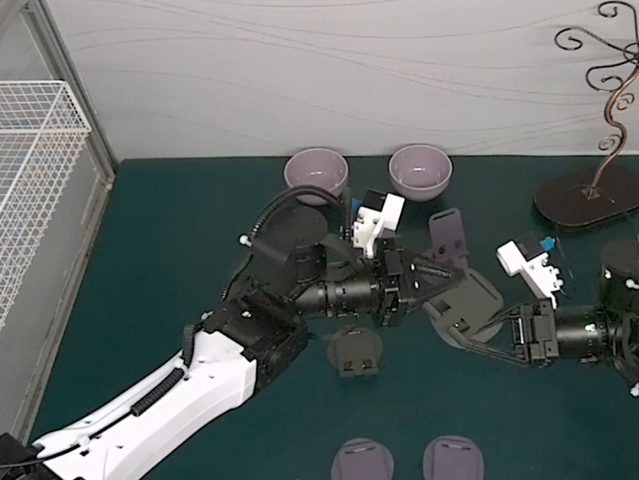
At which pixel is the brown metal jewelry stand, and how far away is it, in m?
(589, 197), 1.168 m
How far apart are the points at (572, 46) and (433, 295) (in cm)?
50.5
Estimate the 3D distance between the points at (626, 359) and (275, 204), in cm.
37.7
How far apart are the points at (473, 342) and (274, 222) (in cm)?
26.8
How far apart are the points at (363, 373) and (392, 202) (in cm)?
34.2
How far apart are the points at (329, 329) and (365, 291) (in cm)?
5.4
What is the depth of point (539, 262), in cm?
71.7
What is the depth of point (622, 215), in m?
1.140
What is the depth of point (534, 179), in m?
1.153
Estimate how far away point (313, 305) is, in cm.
64.1
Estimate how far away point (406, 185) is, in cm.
113.5
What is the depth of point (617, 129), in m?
1.059
